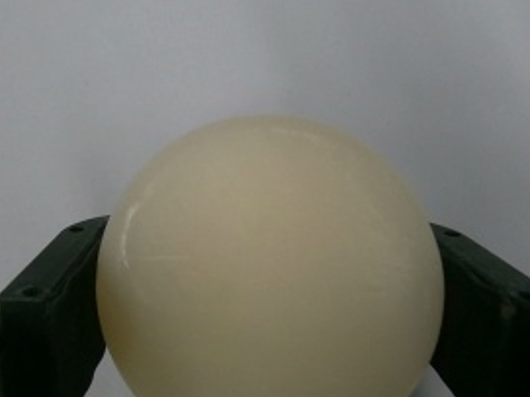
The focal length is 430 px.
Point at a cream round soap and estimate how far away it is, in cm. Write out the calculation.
Location: (270, 272)
Opposite edges: (98, 281), (441, 281)
Span in the image = 441 - 98 = 343 px
Physical span ≈ 6.1 cm
Depth = focal length * physical span / span in the image = 430 * 6.1 / 343 = 7.6 cm
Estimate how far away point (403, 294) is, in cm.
7.2
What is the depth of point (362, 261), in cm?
7.2
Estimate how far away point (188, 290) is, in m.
0.073
